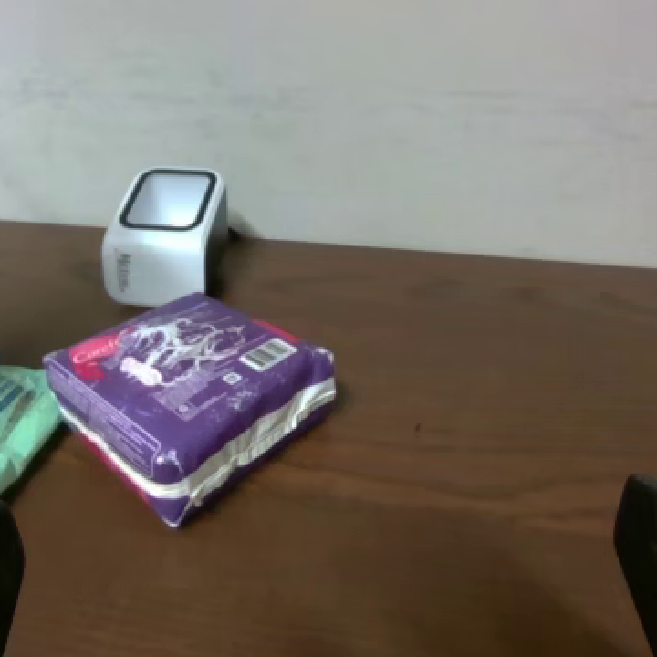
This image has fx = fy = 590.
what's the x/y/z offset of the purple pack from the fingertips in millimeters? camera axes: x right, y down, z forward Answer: [-58, -4, 215]
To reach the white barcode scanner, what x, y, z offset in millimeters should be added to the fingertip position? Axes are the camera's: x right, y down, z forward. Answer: [-109, -100, 373]
